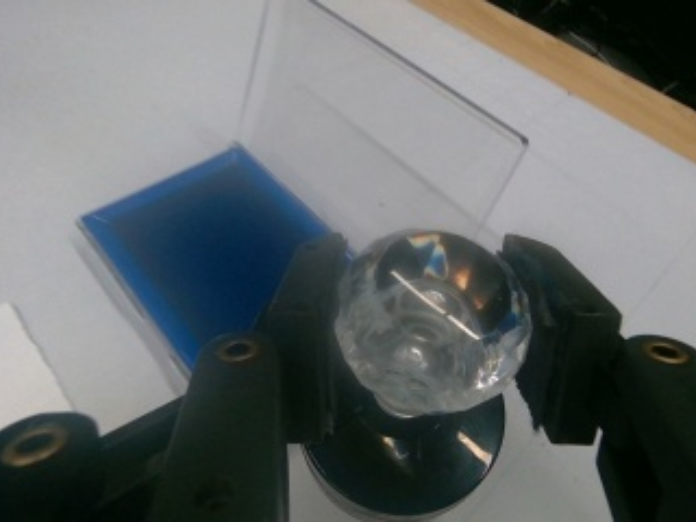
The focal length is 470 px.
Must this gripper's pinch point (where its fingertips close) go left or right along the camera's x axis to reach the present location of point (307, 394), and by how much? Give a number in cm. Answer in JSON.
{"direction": "left", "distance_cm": 2.4}

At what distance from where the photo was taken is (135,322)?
21.0 centimetres

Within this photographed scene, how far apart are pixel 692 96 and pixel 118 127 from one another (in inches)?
68.07

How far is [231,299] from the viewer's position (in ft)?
0.661

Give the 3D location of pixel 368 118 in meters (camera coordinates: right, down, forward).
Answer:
(0.010, -0.065, 0.217)

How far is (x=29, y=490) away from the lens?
5.2 cm

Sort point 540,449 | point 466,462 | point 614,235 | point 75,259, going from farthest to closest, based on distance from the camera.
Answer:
point 614,235
point 75,259
point 540,449
point 466,462

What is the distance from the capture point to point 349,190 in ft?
0.854

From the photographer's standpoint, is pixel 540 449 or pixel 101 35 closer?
pixel 540 449

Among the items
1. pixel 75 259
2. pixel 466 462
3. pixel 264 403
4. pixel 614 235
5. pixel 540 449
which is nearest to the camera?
pixel 264 403

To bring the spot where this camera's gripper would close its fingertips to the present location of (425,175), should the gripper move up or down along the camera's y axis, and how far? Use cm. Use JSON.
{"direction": "up", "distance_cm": 4.7}

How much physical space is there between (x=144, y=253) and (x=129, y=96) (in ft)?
0.458

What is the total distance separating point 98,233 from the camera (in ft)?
0.716

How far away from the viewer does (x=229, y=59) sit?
33.1cm

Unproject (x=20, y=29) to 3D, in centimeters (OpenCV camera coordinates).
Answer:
(-22.2, -15.8, 33.9)

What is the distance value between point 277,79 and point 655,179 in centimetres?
23.3

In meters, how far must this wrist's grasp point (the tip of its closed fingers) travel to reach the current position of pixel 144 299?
0.135

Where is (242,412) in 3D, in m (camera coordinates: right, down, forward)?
(-0.013, 0.019, 0.060)

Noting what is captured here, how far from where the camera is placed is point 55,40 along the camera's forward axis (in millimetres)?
334

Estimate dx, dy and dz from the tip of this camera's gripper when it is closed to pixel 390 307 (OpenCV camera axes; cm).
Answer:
(-1.0, 0.2, -3.0)

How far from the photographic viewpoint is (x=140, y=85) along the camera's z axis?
30.9 cm

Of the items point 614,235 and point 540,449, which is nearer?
point 540,449

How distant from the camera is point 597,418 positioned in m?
0.074

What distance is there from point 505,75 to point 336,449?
31.9cm

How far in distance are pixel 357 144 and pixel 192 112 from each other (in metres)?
0.121

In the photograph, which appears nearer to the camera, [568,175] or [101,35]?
[568,175]

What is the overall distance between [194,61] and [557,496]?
0.328 metres
